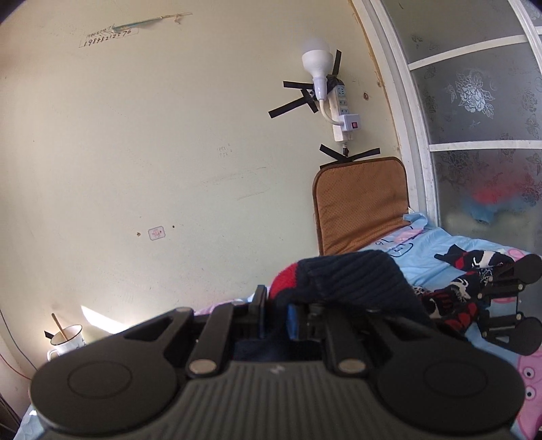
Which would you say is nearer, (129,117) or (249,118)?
(129,117)

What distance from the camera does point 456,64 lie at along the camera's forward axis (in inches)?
17.88

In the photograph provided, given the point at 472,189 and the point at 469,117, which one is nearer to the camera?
the point at 469,117

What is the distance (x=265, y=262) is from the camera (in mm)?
587

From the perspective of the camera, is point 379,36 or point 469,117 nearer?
point 469,117

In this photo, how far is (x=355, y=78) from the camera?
631 mm

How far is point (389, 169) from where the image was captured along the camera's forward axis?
692mm

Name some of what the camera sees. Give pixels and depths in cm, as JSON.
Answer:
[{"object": "brown cushion", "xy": [362, 206], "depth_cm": 65.4}]

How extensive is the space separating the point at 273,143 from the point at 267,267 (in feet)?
0.95

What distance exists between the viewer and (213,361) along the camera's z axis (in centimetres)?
6.2

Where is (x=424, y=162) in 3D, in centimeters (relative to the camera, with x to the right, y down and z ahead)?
(48.0, -22.6, 69.5)

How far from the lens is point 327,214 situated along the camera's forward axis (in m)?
0.61

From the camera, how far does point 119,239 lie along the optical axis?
44.9cm

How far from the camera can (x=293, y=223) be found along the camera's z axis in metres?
0.60

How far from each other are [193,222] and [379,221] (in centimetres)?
50.3

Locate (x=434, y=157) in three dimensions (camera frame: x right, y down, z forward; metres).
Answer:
(0.505, -0.239, 0.668)

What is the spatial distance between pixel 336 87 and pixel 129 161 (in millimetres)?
514

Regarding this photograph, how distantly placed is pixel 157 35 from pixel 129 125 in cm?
24.0
